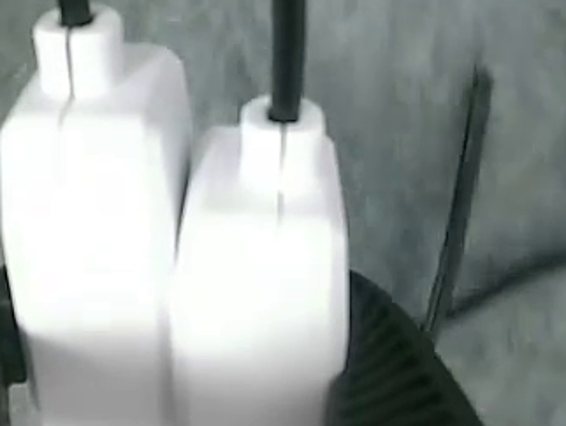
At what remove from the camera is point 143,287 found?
0.358ft

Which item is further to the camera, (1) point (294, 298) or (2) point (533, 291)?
(2) point (533, 291)

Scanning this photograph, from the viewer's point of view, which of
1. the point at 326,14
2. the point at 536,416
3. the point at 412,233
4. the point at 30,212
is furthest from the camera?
the point at 536,416

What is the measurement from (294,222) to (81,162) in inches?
1.14

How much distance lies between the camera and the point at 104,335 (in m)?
0.11

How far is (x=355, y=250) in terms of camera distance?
0.658 ft

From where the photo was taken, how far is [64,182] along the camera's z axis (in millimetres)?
102

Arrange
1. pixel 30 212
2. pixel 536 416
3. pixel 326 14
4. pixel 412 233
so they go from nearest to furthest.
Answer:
1. pixel 30 212
2. pixel 326 14
3. pixel 412 233
4. pixel 536 416

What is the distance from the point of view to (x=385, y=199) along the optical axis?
19.7cm

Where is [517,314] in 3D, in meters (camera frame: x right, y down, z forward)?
(0.060, 0.026, 0.214)

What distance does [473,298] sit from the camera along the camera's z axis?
0.692 feet

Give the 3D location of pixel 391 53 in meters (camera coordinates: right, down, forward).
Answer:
(0.025, -0.037, 0.184)

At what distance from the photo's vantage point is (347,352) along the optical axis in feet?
0.36

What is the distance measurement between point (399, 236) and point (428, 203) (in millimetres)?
11

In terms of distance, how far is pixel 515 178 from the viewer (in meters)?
0.20

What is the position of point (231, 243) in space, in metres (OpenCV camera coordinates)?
(-0.007, 0.004, 0.103)

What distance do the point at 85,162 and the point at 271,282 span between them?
2.9 centimetres

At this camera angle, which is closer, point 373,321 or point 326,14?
point 373,321

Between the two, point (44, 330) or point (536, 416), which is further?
point (536, 416)

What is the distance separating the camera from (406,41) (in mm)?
183

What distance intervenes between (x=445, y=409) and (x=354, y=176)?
0.328ft
